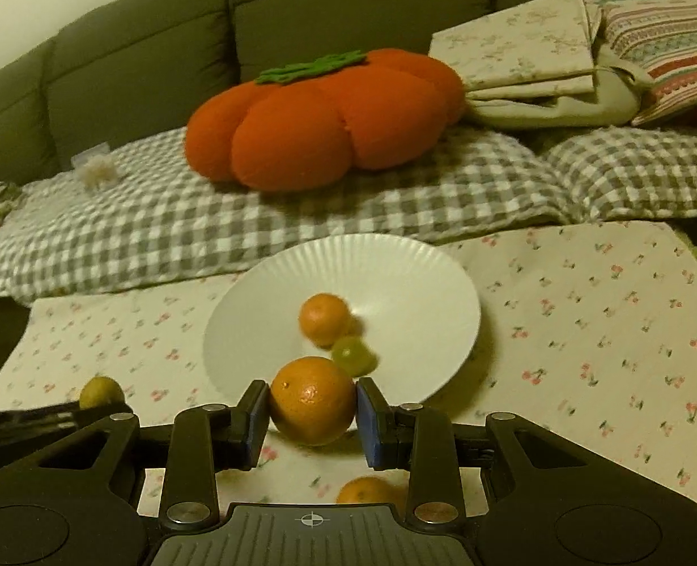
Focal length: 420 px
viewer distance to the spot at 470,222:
0.408 metres
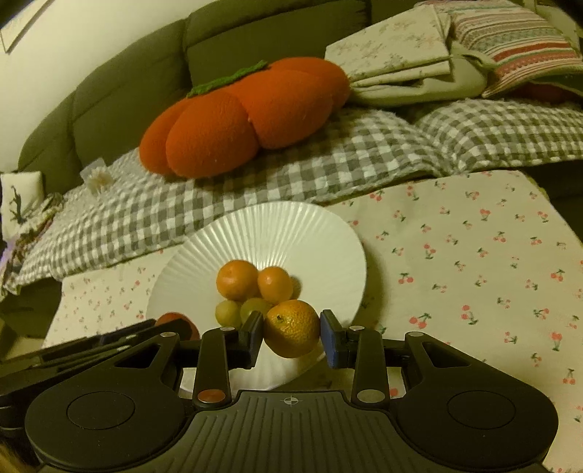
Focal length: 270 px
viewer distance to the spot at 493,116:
0.300 metres
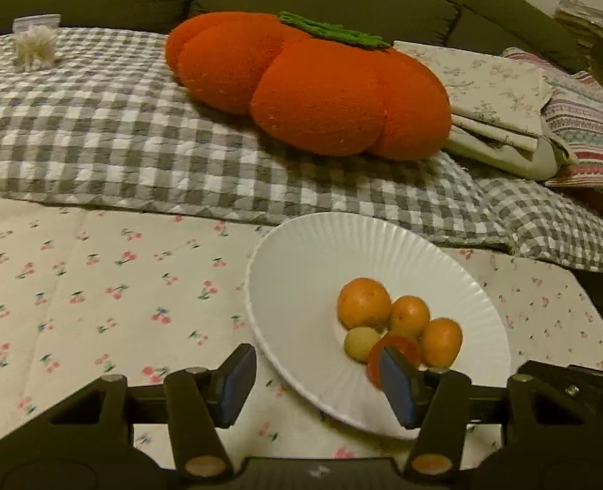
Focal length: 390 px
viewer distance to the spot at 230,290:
0.292 metres
